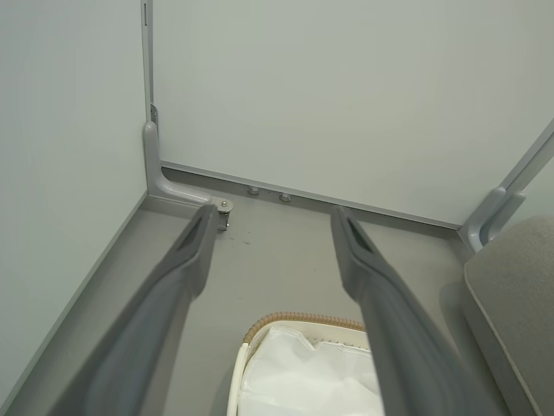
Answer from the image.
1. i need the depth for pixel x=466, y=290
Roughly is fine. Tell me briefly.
Approximately 638 mm.
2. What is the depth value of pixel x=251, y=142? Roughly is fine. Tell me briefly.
Somewhere near 718 mm.
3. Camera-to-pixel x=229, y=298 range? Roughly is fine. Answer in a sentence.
The camera is 597 mm from pixel x=229, y=298.
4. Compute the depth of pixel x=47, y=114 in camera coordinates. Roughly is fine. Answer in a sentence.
Its depth is about 292 mm.
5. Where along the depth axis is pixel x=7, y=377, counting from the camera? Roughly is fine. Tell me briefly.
About 315 mm.
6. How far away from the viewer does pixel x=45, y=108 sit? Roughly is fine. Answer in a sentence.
The camera is 288 mm from pixel x=45, y=108.
